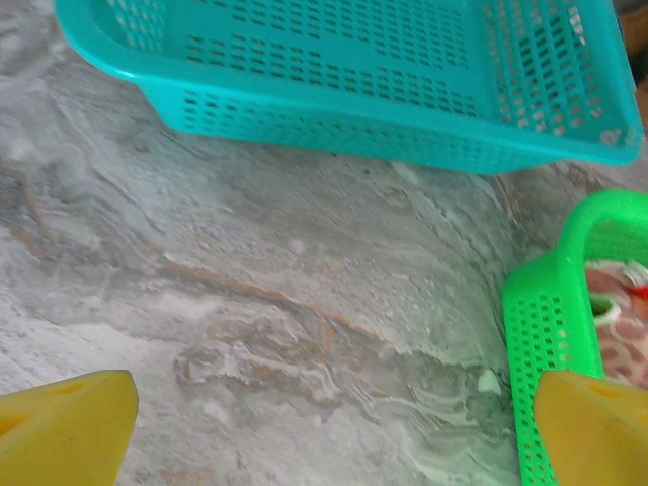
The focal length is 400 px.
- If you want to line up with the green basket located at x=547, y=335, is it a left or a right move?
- Relative to the gripper, the green basket located at x=547, y=335 is on the right.
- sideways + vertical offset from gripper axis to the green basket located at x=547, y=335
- In the tool frame, pointing the fingers straight at the green basket located at x=547, y=335 calls for a shift of 5.4 inches right and 3.6 inches down.
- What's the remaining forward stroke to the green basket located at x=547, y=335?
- Depth-wise, along the approach, the green basket located at x=547, y=335 lies in front of the fingers by 5.3 inches.
